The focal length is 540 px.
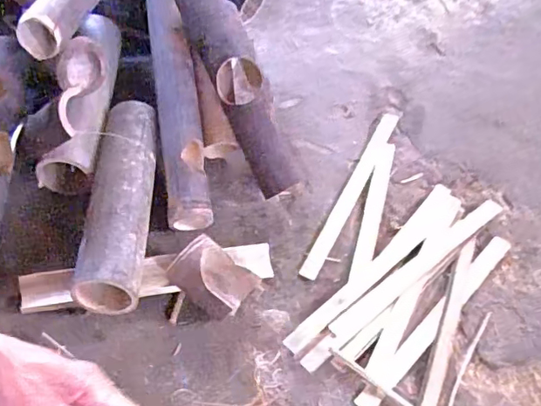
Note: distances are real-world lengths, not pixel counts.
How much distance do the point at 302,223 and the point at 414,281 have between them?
17.1cm

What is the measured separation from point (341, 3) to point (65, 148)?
0.636 metres

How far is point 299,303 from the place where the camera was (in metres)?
0.742

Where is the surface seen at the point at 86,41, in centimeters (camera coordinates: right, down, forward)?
(-25.5, -21.7, 72.8)

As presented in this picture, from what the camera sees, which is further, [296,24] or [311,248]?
[296,24]

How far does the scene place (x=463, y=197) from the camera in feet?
2.918

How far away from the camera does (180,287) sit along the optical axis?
69.2 cm

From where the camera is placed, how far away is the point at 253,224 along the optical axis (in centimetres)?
80.3

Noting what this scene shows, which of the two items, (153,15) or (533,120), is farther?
(533,120)

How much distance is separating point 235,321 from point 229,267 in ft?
0.240

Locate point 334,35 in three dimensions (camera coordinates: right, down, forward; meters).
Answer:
(0.100, -0.294, 1.066)

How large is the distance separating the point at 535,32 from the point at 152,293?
2.822 feet

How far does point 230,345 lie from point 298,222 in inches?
8.60

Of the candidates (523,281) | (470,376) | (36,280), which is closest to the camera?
(36,280)

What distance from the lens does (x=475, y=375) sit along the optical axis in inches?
29.01

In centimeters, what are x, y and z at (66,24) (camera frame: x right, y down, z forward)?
(-29.2, -24.9, 75.2)

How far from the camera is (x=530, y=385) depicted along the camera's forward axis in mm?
745

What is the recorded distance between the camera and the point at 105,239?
63.0 centimetres

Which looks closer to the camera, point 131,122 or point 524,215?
point 131,122

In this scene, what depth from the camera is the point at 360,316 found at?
2.422ft

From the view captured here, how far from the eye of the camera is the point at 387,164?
904mm

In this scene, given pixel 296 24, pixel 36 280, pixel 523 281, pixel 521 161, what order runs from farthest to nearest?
pixel 296 24
pixel 521 161
pixel 523 281
pixel 36 280

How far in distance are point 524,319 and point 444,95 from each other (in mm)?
409
